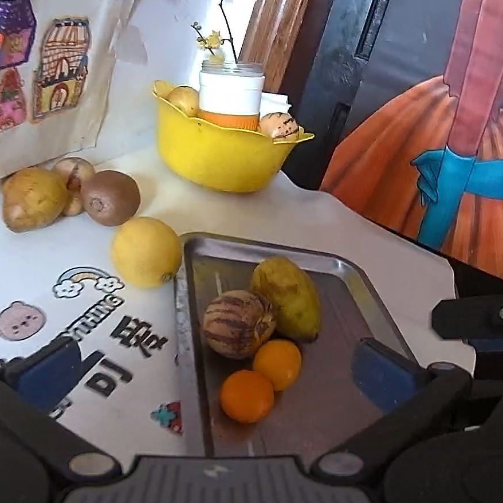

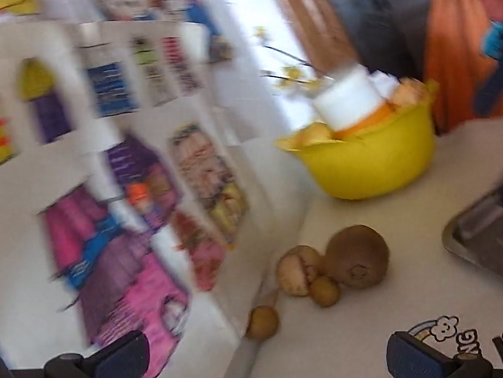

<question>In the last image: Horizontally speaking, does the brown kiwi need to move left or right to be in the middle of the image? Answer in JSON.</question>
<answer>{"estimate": "left"}</answer>
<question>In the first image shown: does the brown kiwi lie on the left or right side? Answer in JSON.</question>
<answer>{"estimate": "left"}</answer>
